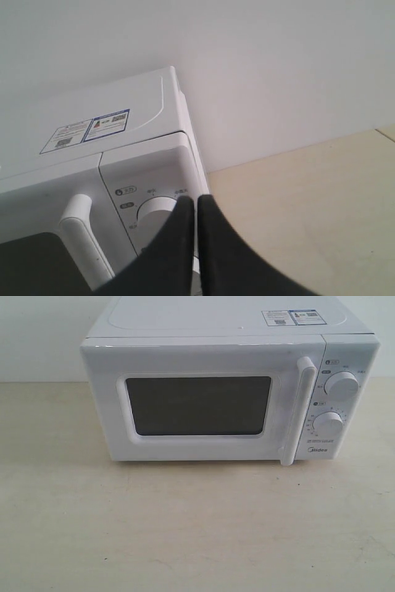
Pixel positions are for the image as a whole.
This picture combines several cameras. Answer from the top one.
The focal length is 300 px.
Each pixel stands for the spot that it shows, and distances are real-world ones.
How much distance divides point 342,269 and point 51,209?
14.58 inches

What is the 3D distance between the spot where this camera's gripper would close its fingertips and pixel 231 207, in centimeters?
47.4

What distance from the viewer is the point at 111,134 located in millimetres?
328

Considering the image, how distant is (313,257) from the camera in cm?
43.8

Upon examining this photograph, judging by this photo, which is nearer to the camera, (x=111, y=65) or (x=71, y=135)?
(x=71, y=135)

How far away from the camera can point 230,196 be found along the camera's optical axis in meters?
0.61

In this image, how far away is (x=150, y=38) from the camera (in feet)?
1.76

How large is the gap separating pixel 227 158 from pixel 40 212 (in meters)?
0.45

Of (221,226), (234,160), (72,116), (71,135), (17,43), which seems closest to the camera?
(221,226)

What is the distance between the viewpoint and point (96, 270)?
0.28m

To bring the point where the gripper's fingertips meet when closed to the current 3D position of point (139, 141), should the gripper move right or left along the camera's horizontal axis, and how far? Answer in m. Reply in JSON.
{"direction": "left", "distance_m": 0.054}

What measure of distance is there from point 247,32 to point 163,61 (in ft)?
0.53

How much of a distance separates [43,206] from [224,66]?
1.325 feet

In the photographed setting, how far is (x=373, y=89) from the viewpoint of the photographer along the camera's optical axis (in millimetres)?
636

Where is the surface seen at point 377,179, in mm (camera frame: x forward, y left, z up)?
(547, -323, -81)

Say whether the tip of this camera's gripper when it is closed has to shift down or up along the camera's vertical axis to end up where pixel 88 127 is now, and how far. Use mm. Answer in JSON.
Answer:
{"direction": "up", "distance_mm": 41}

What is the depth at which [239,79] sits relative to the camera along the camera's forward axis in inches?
23.32

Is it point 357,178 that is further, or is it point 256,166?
point 256,166

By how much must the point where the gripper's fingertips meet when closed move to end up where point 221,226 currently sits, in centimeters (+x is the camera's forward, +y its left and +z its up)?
(-3.0, -0.8, 0.5)

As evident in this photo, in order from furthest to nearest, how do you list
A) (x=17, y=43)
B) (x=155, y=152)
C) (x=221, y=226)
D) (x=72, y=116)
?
(x=17, y=43), (x=72, y=116), (x=155, y=152), (x=221, y=226)

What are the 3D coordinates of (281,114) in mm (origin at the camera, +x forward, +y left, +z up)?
(638, -179, 41)

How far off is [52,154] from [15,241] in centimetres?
9.0

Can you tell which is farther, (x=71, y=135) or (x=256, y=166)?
(x=256, y=166)

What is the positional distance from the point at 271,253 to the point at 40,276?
0.31 metres

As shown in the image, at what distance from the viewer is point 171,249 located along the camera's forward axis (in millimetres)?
78

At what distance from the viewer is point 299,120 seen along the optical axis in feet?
2.13

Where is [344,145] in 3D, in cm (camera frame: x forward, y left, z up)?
(66.5, -32.2, -2.3)
